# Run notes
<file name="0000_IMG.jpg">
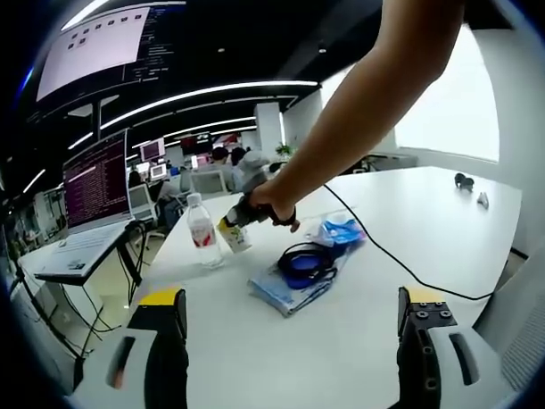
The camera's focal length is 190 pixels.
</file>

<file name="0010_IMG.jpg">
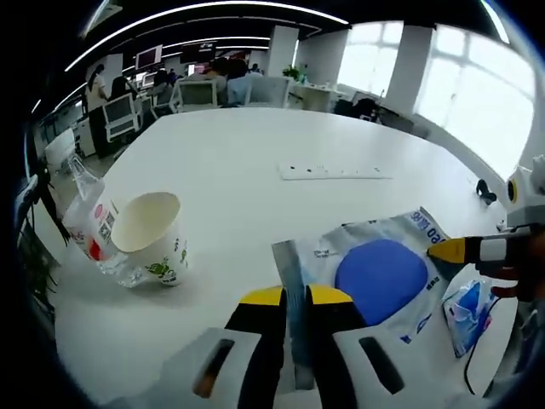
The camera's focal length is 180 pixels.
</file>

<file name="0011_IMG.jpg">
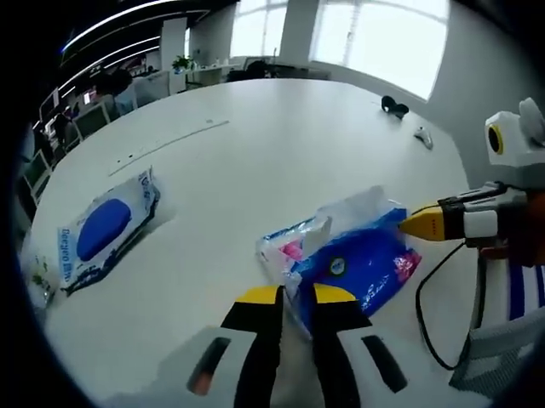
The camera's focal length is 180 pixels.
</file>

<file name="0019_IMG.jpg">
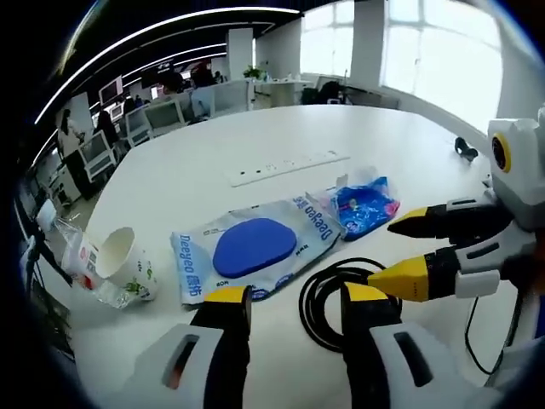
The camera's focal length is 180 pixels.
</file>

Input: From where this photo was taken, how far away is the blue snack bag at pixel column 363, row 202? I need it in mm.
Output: 279
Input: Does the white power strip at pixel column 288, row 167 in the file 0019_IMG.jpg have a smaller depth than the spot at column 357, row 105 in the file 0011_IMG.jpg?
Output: yes
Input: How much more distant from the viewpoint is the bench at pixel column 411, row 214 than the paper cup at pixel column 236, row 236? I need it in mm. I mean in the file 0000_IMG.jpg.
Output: 87
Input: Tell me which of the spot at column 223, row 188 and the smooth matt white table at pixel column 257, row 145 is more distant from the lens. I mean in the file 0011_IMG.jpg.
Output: smooth matt white table at pixel column 257, row 145
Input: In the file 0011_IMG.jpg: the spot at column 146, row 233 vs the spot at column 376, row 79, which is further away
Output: spot at column 376, row 79
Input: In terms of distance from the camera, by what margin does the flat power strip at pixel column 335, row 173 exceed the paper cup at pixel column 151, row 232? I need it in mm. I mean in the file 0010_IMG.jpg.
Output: 234
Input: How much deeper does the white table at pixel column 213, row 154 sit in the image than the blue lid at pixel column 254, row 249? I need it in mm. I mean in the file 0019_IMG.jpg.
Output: 218
